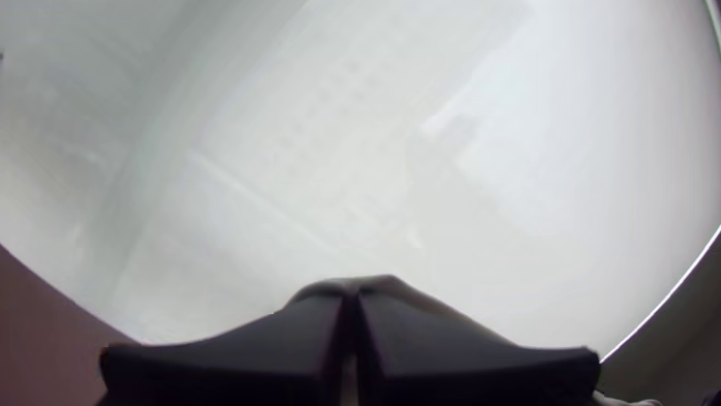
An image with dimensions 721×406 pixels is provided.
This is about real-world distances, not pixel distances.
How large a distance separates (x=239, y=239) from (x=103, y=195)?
0.222 metres

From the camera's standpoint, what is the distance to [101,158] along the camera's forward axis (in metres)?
0.406

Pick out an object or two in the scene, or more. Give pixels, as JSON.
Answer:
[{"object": "t-shirt", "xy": [383, 284]}]

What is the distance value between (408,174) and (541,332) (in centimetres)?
55.7

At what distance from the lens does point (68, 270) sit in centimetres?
46.1

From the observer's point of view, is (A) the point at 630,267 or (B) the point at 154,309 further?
(A) the point at 630,267

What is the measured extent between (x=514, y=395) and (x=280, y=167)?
44.8 cm

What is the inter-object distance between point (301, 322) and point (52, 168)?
56.6cm

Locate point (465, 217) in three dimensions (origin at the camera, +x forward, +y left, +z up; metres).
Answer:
(0.546, -0.165, -0.023)

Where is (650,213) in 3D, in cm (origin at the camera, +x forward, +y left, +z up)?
(63.9, -68.9, -2.4)

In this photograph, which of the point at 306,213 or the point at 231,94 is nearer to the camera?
the point at 231,94

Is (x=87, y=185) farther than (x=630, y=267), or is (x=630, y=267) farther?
(x=630, y=267)

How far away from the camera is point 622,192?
0.592 metres

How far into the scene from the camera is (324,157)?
467mm

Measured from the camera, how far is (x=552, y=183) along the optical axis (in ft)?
1.800

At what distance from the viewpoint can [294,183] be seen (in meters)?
0.476

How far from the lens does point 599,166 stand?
552mm

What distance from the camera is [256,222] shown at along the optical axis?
19.31 inches
